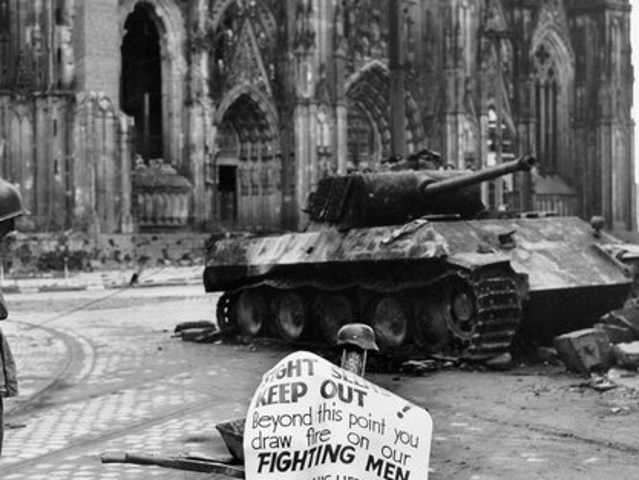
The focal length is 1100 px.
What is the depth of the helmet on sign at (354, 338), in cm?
539.5
